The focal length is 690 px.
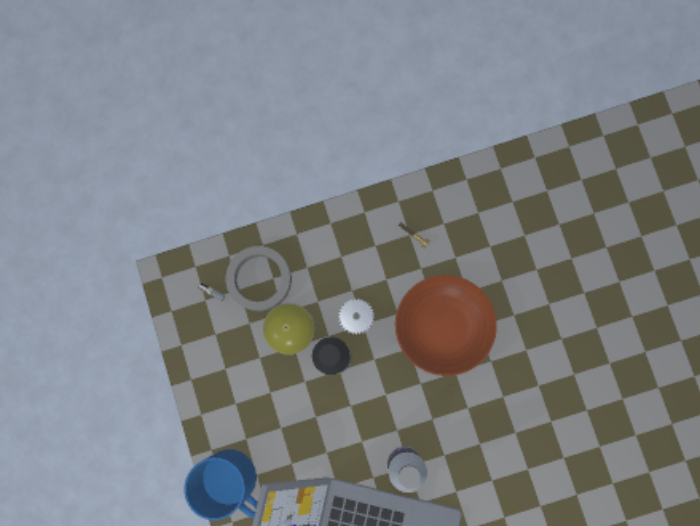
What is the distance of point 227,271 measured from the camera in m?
1.102

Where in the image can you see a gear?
(364, 316)

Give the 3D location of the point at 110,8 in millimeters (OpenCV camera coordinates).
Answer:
(-741, -786, 2160)

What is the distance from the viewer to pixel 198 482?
104.4 centimetres

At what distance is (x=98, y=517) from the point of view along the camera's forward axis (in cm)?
192.9

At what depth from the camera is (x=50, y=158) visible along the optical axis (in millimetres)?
2093

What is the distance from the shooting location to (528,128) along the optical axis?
206.3 centimetres

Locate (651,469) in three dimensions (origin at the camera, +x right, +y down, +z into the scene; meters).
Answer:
(0.462, 0.317, 1.060)

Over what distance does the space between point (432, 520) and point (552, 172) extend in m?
0.582

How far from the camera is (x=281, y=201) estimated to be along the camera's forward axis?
2052 mm

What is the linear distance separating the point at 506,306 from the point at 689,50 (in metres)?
1.415

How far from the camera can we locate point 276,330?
103.7cm

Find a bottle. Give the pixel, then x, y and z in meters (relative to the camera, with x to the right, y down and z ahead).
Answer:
(407, 469), at (0.079, 0.284, 0.943)

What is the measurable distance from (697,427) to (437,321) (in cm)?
42.9

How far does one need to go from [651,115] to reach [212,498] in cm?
93.3

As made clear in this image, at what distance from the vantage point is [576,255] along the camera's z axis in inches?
43.84
